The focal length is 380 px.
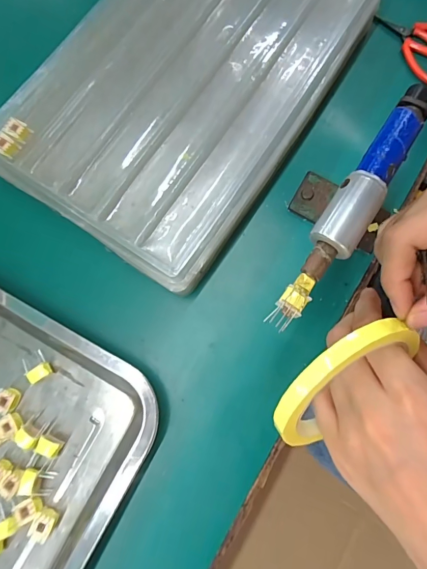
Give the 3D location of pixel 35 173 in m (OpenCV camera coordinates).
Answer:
(-0.143, -0.091, 0.301)

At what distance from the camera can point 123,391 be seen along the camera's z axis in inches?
12.28

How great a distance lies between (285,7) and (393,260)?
0.26m

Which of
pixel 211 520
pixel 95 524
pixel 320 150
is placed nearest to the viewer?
pixel 95 524

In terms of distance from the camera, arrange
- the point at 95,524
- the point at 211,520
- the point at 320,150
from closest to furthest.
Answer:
1. the point at 95,524
2. the point at 211,520
3. the point at 320,150

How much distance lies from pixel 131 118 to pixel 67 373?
0.709ft

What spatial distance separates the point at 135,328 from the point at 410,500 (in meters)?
0.22

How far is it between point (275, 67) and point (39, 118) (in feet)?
0.67

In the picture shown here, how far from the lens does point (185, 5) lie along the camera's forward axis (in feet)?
1.07

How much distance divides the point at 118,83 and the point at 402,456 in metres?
0.34

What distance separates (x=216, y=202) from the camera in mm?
293

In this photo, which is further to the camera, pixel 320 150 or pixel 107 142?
pixel 320 150

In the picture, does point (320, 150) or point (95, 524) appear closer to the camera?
point (95, 524)

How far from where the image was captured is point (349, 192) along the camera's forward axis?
0.20 m

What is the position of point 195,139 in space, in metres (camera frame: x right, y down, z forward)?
(-0.015, -0.123, 0.305)

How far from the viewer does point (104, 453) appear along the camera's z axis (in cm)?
30.7

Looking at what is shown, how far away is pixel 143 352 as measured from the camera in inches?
12.68

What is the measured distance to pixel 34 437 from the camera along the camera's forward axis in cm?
30.4

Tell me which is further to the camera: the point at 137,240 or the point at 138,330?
the point at 138,330

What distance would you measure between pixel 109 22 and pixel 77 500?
397 mm

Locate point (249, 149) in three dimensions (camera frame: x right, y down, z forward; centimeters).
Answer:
(3.0, -11.2, 29.9)

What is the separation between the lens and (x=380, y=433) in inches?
8.18

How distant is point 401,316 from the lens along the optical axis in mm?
210
